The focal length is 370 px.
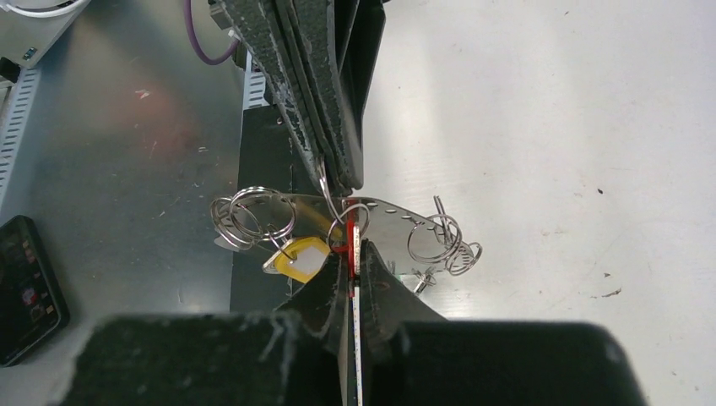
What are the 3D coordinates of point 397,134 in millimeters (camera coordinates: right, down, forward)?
(43, -79, 406)

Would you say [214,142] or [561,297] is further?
[214,142]

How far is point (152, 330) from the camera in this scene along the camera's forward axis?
0.107ft

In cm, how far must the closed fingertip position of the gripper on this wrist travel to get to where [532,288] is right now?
24.7

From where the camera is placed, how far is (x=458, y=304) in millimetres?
336

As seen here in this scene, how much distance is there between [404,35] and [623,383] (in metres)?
0.48

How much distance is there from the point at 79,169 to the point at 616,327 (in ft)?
2.05

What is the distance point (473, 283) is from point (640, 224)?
162 mm

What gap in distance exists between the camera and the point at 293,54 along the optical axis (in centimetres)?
10.4

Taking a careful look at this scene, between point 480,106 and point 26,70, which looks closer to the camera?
point 480,106

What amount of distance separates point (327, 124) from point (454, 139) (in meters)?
0.30

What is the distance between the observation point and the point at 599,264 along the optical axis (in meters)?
0.33

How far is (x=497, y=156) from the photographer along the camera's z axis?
0.38m

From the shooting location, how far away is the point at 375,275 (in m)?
0.10

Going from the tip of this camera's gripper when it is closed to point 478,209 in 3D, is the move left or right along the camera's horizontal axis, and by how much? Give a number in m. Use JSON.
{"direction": "right", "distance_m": 0.120}

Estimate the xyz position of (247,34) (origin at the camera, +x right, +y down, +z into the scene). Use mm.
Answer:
(-32, -49, 103)

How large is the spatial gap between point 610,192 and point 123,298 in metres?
0.52

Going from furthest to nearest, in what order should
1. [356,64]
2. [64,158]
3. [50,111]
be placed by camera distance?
[50,111], [64,158], [356,64]

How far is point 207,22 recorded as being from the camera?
52.3 centimetres

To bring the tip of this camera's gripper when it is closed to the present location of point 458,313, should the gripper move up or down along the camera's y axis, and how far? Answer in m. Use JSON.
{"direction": "down", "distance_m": 0.080}

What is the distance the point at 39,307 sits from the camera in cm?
39.9

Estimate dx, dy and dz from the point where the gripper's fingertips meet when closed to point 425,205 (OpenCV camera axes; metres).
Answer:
(0.070, -0.019, 0.223)

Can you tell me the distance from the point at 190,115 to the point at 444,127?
0.32m

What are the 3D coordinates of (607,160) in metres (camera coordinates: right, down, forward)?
(0.245, -0.045, 0.356)

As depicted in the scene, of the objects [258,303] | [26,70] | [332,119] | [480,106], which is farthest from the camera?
[26,70]

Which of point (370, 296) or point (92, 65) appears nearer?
point (370, 296)

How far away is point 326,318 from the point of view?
2.89 inches
